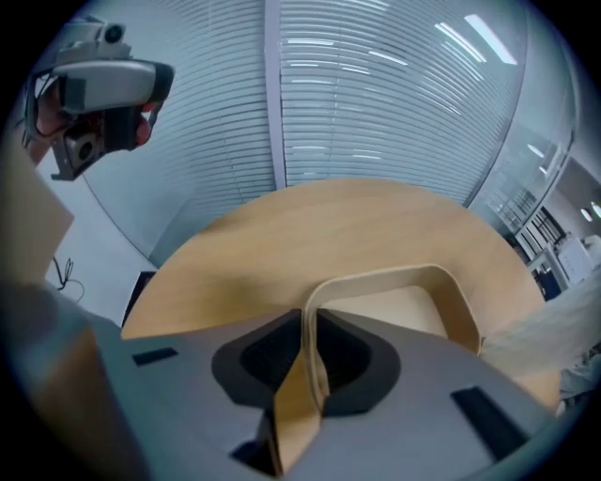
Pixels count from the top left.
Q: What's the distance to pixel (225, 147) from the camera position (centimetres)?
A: approx. 35.9 centimetres
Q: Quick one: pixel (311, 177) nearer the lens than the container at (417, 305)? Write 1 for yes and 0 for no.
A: 0
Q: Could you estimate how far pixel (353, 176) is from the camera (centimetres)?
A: approx. 45.5 centimetres
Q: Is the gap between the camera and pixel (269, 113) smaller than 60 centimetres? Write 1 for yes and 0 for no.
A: 1
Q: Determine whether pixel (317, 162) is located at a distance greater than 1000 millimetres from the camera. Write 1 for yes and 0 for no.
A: 0
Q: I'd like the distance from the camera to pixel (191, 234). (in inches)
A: approx. 23.9 inches
